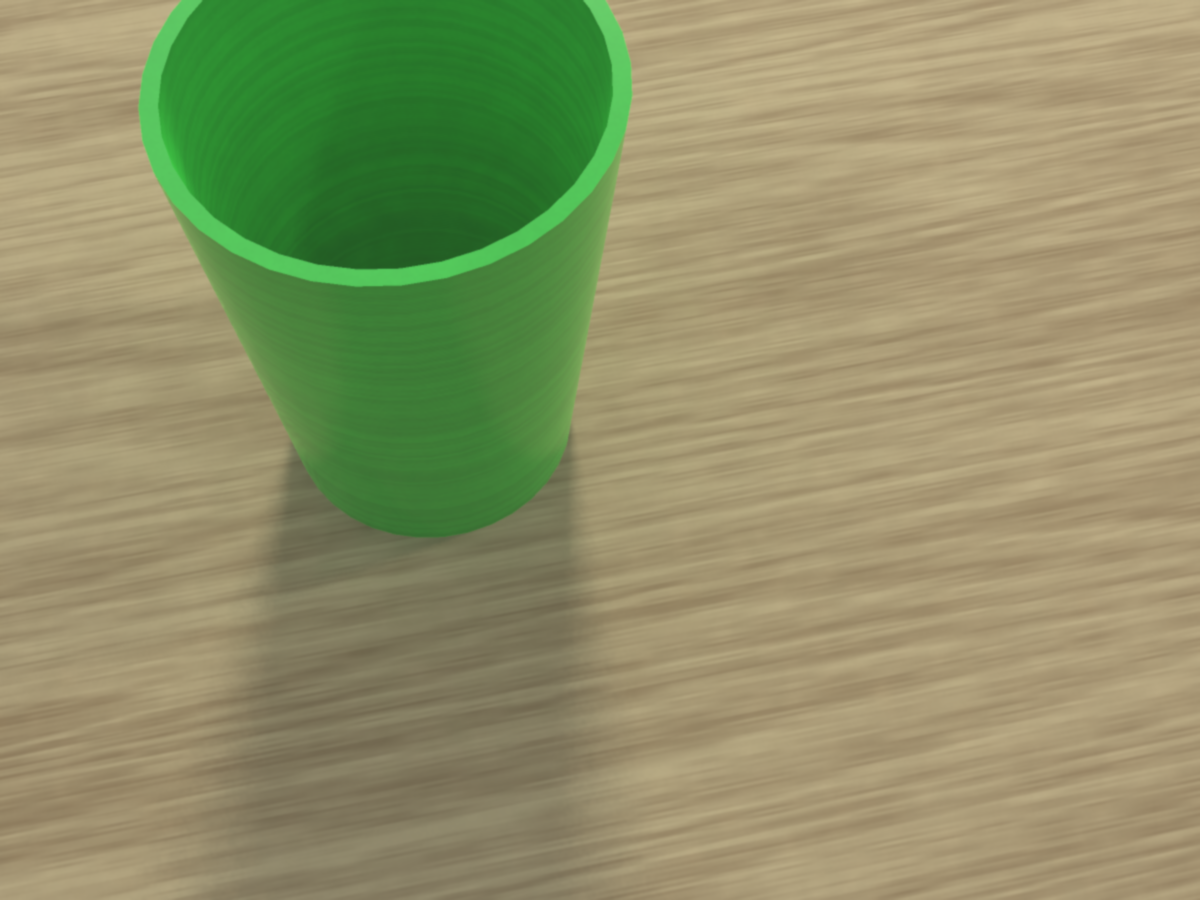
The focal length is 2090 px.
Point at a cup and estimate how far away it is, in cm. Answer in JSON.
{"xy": [400, 185], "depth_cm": 38.9}
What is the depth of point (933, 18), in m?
0.460
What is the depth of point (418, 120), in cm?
37.7
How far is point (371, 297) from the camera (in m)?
0.307
